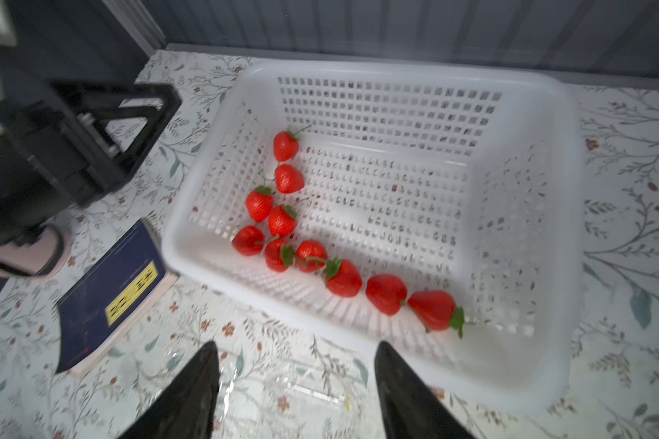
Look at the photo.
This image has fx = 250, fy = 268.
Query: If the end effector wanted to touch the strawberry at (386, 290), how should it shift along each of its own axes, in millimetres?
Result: Right 90 mm, down 93 mm and forward 136 mm.
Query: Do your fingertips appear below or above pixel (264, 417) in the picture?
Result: Above.
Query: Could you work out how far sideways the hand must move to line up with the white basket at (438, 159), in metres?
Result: Right 0.178 m.
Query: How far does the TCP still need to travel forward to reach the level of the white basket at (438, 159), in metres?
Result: About 0.256 m.
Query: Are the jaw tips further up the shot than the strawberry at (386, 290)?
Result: No.
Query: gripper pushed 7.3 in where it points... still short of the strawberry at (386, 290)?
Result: No.
